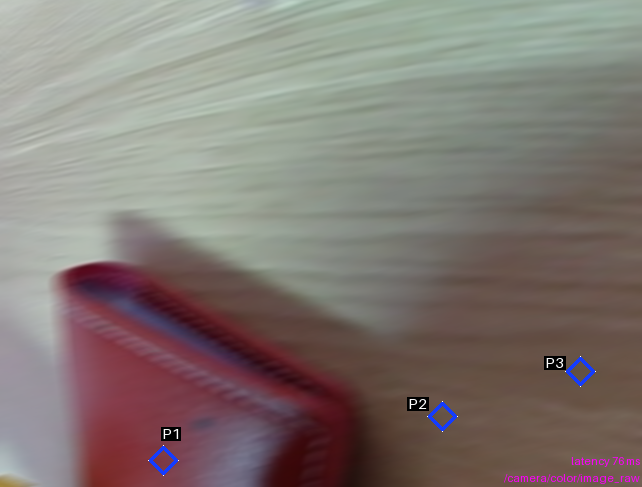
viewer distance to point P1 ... 111 mm
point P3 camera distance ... 68 mm
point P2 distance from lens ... 83 mm
